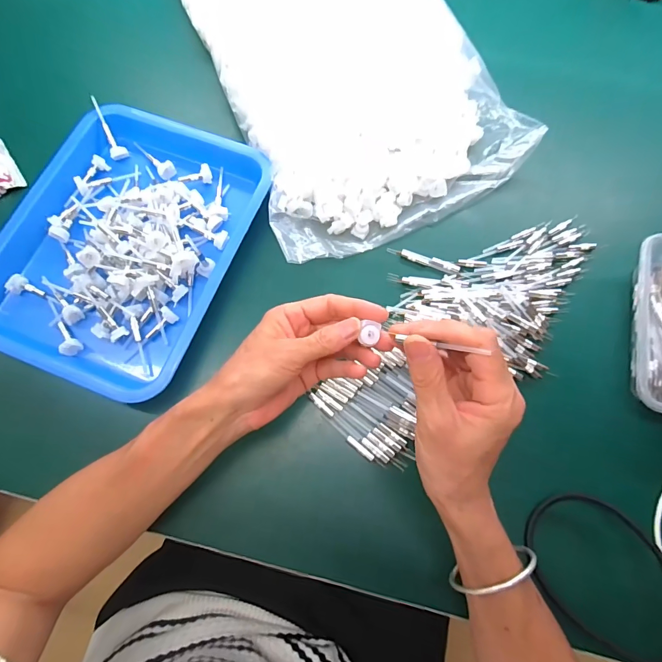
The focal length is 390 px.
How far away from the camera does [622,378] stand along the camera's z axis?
1.271ft

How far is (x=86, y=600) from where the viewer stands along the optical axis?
43.0cm

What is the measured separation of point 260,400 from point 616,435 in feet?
1.099

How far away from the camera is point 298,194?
40.2 centimetres

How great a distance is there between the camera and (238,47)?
45.3cm

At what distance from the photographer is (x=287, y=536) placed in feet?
1.087

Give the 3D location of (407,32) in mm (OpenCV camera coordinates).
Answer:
(90, -359, 477)

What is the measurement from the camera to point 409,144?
43.1 cm

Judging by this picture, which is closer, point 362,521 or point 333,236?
point 362,521

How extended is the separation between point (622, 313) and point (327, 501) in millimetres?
341

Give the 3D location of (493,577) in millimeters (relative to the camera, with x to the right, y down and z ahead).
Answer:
(107, 163, 261)

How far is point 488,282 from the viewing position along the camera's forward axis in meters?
0.400

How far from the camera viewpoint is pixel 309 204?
405mm

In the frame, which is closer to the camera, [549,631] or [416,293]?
[549,631]

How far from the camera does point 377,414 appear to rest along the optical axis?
355 millimetres

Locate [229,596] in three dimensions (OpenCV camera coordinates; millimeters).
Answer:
(-111, 288, 417)

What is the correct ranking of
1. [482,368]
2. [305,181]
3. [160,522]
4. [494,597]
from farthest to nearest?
1. [305,181]
2. [160,522]
3. [494,597]
4. [482,368]

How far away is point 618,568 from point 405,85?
0.526 metres

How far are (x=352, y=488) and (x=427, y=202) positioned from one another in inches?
11.82

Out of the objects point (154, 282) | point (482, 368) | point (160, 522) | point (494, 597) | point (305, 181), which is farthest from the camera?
point (305, 181)

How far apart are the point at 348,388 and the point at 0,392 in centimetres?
34.4

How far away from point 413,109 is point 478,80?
0.081 meters

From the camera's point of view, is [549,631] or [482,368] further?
[549,631]
